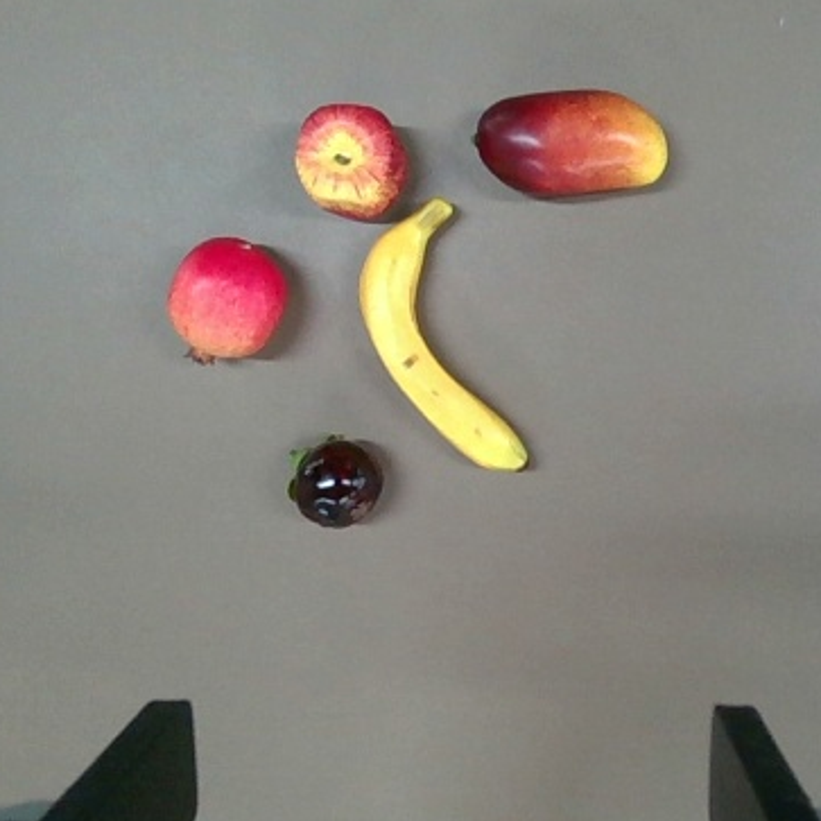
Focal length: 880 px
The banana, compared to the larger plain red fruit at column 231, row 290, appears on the right side in the image.
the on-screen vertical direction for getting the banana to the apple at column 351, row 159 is up
